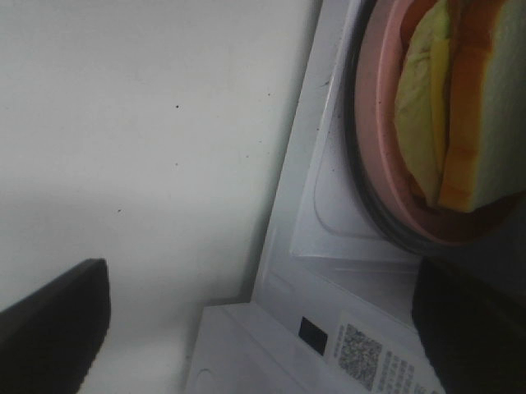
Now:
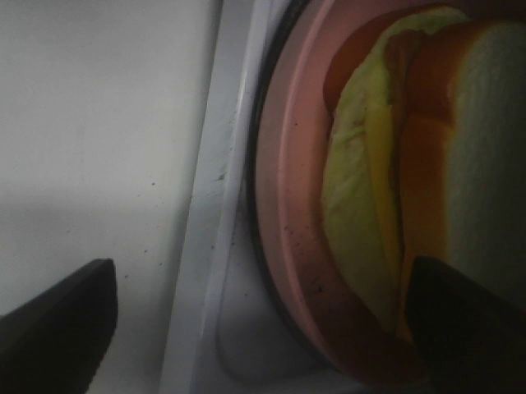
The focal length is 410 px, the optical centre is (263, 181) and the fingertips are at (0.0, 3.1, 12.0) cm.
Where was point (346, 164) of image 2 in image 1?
[414, 78]
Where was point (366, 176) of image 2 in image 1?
[427, 88]
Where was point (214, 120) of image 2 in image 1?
[322, 45]
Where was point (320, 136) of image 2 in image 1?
[396, 59]
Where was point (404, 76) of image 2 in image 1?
[459, 19]
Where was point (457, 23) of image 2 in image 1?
out of view
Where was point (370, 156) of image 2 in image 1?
[431, 74]
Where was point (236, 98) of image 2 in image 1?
[341, 29]
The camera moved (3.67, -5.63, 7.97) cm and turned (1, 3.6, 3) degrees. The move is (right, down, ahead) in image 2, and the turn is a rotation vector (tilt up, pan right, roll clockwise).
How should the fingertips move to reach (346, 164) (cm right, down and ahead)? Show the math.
Same point in image 1: (414, 78)
Lens distortion: small
Without the rotation = (414, 78) rotated by (-1, -3.6, -3) degrees = (380, 81)
Disparity in y = 81 − 164 = -83 px
Pixels from centre = 81 − 181 = -100 px
Depth = (focal length × move down − pixels from centre × move ahead) ÷ disparity = (410 × (-5.63) − (-100) × 7.97) ÷ (-83) = (-2308.3 − (-797)) ÷ (-83) = -1511.3 ÷ (-83) = 18.2 cm
Right of the camera = (x − centre x) × depth ÷ focal length = (346 − 263) × 18.2 ÷ 410 = 3.7 cm
Down from the camera = (y − centre y) × depth ÷ focal length = (164 − 181) × 18.2 ÷ 410 = -0.8 cm
Offset = (right, down, depth) − fingertips = (3.7, -0.8, 18.2) − (0.0, 3.1, 12.0) = (3.7, -3.9, 6.2) cm
Would closing now pinch that exact spot? no
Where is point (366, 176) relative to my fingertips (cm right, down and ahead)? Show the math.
Same point in image 1: (427, 88)
Lens distortion: small
Without the rotation = (427, 88) rotated by (-1, -3.6, -3) degrees = (393, 90)
Disparity in y = 90 − 176 = -86 px
Pixels from centre = 90 − 181 = -91 px
Depth = (focal length × move down − pixels from centre × move ahead) ÷ disparity = (410 × (-5.63) − (-91) × 7.97) ÷ (-86) = (-2308.3 − (-725.27)) ÷ (-86) = -1583.03 ÷ (-86) = 18.4 cm
Right of the camera = (x − centre x) × depth ÷ focal length = (366 − 263) × 18.4 ÷ 410 = 4.6 cm
Down from the camera = (y − centre y) × depth ÷ focal length = (176 − 181) × 18.4 ÷ 410 = -0.2 cm
Offset = (right, down, depth) − fingertips = (4.6, -0.2, 18.4) − (0.0, 3.1, 12.0) = (4.6, -3.3, 6.4) cm
Would closing now pinch that exact spot? no
